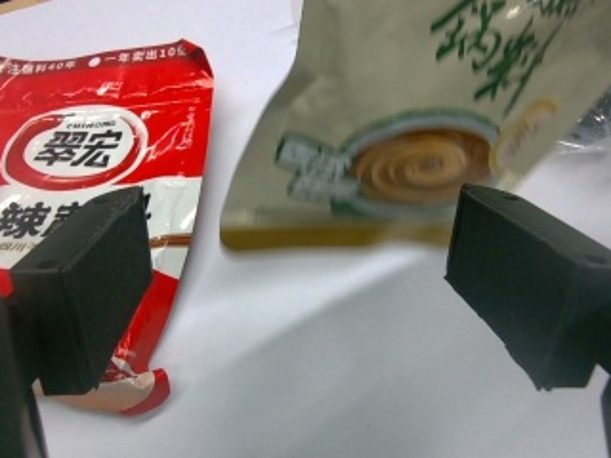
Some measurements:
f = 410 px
**So is the red sachet at <62, 163> further from the camera than 400 millimeters, would you say? Return a boolean.**
False

**The spot at pixel <46, 325> vs the spot at pixel <400, 397>, which is nearer the lens?**
spot at pixel <46, 325>

**Which is farther out, the spot at pixel <547, 218> or the spot at pixel <606, 216>?**
spot at pixel <606, 216>

**Let me know the depth of the spot at pixel <289, 439>. (in millimeters) Digits only.**
150

